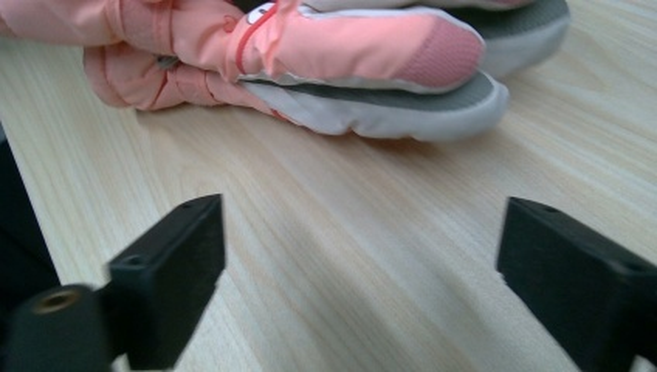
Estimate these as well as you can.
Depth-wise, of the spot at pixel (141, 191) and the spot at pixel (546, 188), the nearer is the spot at pixel (546, 188).
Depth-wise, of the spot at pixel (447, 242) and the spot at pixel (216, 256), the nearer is the spot at pixel (216, 256).
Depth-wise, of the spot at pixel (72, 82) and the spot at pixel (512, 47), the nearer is the spot at pixel (512, 47).
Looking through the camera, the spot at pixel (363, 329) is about 4.7 inches away.
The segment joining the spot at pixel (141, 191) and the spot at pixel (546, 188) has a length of 7.1 inches.
